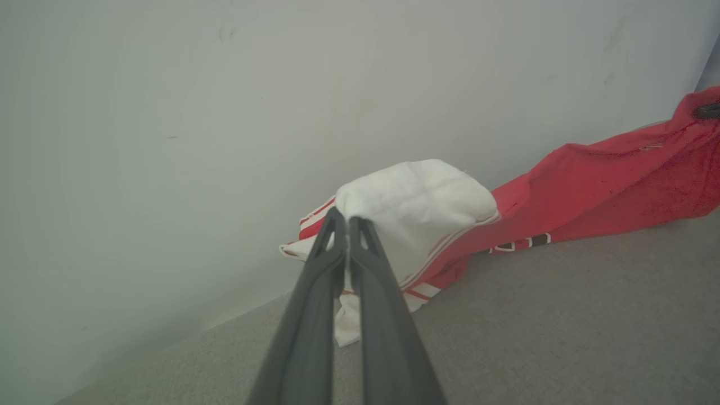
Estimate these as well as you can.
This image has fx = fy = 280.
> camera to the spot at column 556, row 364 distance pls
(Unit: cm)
roughly 21.4 cm
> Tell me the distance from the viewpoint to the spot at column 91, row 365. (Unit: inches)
roughly 17.1 in
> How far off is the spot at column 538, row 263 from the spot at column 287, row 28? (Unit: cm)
roughly 39.4 cm
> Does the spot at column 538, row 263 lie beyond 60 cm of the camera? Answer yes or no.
no
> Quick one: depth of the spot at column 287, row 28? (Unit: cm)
roughly 31.3 cm
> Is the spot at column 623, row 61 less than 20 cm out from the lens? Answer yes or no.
no
